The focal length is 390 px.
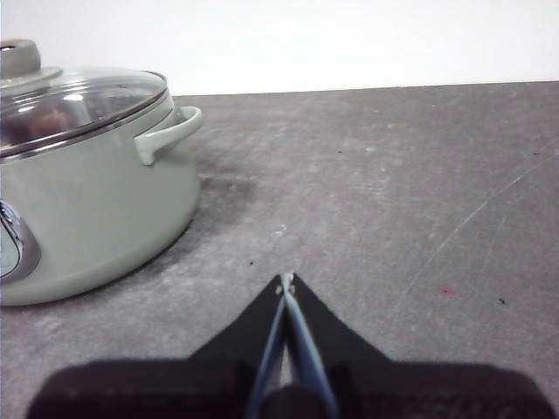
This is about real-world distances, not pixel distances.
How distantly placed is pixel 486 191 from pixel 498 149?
0.103 m

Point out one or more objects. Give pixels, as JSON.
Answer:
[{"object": "egg", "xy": [49, 123]}]

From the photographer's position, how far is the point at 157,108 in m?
0.332

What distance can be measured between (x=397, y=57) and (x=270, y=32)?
9.47 inches

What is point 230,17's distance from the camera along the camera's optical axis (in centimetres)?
75.1

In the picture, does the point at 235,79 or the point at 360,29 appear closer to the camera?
the point at 360,29

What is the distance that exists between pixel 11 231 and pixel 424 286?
0.968 feet

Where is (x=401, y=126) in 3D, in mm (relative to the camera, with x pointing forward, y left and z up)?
(569, -165, 118)

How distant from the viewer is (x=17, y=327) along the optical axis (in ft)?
1.032

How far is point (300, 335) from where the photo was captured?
96 mm

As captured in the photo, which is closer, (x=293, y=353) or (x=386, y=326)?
(x=293, y=353)

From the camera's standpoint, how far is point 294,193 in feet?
1.454

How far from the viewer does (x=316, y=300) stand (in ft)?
0.351

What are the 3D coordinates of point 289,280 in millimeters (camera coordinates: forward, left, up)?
(120, -1, -22)

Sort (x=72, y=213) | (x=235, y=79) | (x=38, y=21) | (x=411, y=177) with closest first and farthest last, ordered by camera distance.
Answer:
(x=72, y=213)
(x=411, y=177)
(x=235, y=79)
(x=38, y=21)

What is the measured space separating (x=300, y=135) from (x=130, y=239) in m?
0.337

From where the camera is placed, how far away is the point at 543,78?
0.653 meters

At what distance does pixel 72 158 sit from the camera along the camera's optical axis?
274mm
